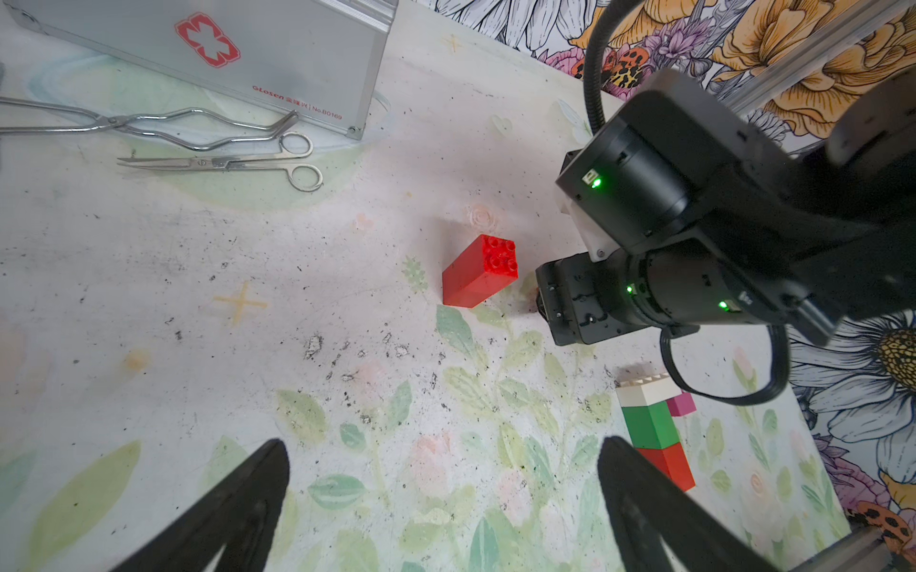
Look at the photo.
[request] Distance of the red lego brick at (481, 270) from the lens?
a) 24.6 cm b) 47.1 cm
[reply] a)
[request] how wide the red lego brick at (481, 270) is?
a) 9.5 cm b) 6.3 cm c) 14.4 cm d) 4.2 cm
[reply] d)
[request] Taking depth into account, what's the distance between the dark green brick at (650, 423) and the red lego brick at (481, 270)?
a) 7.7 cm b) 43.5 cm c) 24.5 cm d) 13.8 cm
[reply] c)
